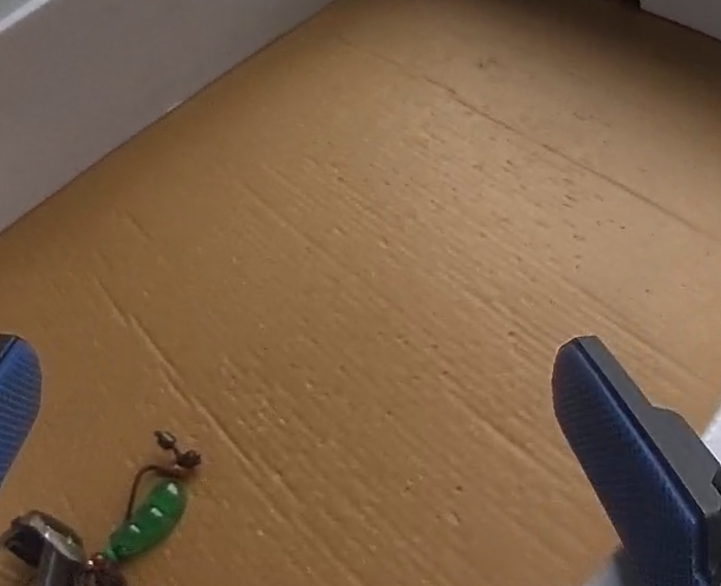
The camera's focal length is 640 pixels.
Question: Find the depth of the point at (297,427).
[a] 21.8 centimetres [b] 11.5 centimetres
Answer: [a] 21.8 centimetres

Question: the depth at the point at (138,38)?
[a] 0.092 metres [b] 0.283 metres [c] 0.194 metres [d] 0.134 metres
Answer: [b] 0.283 metres

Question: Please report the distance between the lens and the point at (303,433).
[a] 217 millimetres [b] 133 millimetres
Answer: [a] 217 millimetres

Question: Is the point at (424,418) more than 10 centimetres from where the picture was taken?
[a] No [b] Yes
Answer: [b] Yes

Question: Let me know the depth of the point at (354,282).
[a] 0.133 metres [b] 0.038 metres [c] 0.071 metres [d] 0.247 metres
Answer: [d] 0.247 metres

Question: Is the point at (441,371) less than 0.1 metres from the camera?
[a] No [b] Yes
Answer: [a] No

